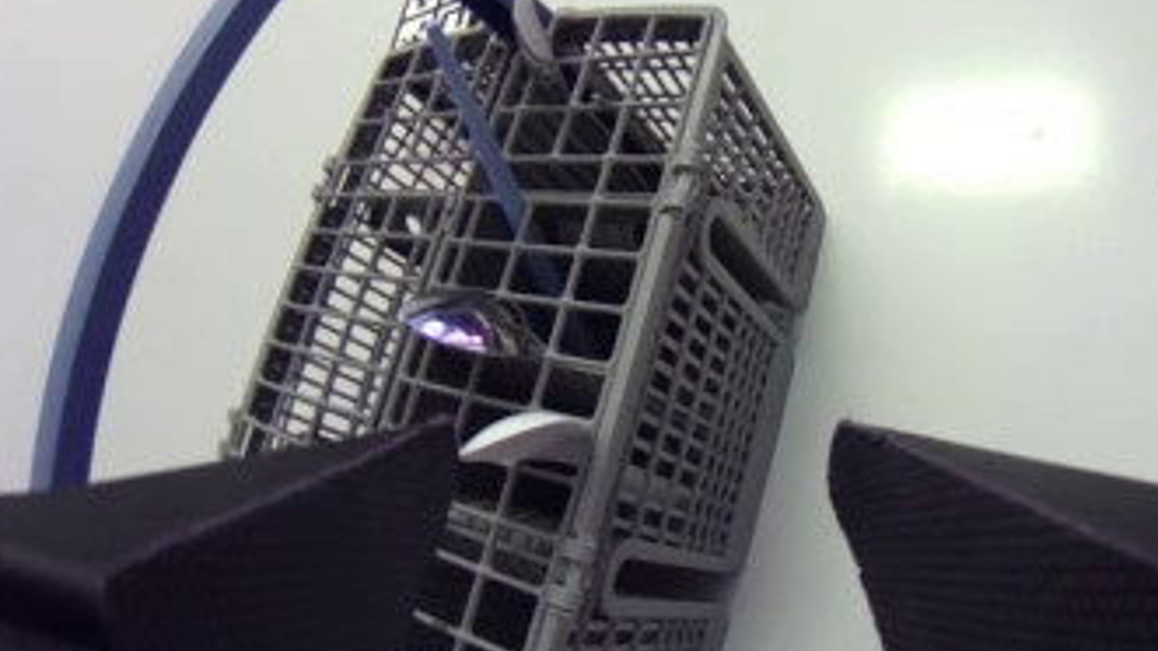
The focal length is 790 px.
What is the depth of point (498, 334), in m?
0.196
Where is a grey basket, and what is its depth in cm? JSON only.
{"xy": [561, 649], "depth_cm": 16.9}
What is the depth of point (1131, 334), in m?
0.237
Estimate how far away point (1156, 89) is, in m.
0.265
